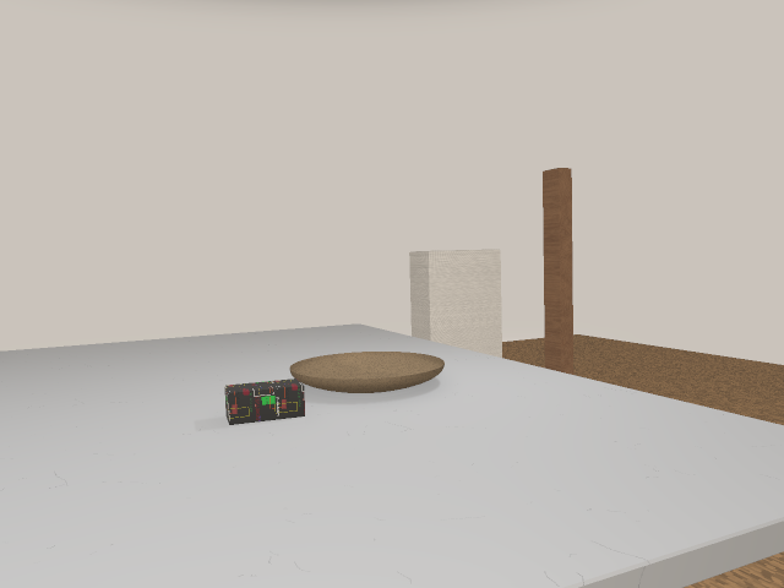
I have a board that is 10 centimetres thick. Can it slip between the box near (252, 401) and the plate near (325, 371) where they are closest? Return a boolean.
False
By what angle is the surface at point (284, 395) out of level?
About 90 degrees.
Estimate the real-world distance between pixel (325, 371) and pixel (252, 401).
About 32 centimetres.
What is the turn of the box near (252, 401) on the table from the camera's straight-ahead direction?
About 70 degrees.
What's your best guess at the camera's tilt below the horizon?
About 4 degrees.
